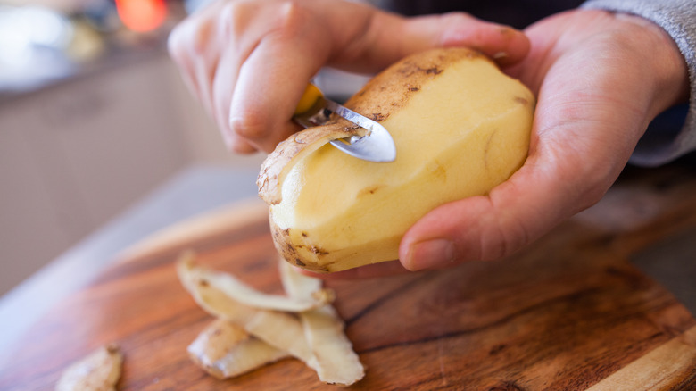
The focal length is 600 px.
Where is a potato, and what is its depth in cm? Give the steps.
Location: (426, 171)
Edges: (274, 238), (520, 83)
Size in pixels = sqrt((520 - 274)**2 + (238 - 83)**2) = 291 px
Real size ~ 9.8 cm
Distance from the camera = focal length * real size / size in pixels = 600 * 9.8 / 291 = 20.2 cm
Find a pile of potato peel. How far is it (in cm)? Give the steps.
Location: (268, 324)
Edges: (184, 287), (357, 354)
Size in pixels = sqrt((357 - 184)**2 + (354 - 287)**2) = 186 px
Real size ~ 7.7 cm
Distance from the camera = focal length * real size / size in pixels = 600 * 7.7 / 186 = 24.8 cm
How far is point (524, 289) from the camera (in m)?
0.262
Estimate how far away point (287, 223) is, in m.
0.198
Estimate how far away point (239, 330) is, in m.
0.253
